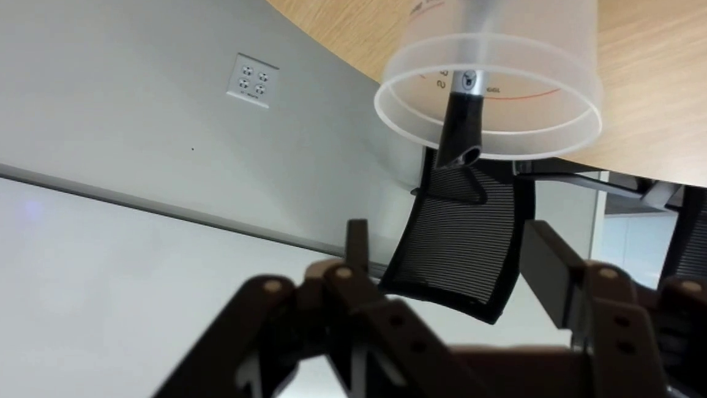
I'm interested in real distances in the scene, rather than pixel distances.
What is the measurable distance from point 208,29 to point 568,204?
1.53 m

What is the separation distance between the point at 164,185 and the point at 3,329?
44.5 centimetres

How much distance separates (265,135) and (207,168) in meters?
0.18

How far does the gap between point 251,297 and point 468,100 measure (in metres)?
0.14

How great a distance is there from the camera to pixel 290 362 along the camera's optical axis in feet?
0.39

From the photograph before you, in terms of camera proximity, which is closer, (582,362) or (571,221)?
(582,362)

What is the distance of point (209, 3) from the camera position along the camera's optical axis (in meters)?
1.20

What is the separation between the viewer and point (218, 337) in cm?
9.7

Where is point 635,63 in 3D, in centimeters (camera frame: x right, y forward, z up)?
(20.0, 31.4, 9.6)

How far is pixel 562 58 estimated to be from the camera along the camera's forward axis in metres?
0.15

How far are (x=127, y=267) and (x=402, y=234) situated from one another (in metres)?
0.74

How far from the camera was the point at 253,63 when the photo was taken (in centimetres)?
124.7

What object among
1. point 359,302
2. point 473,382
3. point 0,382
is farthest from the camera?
point 0,382

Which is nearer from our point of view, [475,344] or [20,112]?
[20,112]

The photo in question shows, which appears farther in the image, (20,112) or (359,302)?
(20,112)

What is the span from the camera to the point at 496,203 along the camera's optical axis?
3.534ft

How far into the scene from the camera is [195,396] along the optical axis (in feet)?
0.27

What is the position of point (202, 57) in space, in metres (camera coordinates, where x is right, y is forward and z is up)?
(-0.398, 1.188, 0.372)

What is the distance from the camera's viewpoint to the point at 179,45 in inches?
45.89

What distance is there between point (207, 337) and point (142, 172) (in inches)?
44.46

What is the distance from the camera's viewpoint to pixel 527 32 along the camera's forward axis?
14.6cm

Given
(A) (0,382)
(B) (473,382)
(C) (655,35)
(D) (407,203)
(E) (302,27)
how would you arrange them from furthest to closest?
(D) (407,203) → (A) (0,382) → (E) (302,27) → (C) (655,35) → (B) (473,382)

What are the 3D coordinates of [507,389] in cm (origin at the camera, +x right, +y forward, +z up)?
(2.8, 8.3, -3.5)
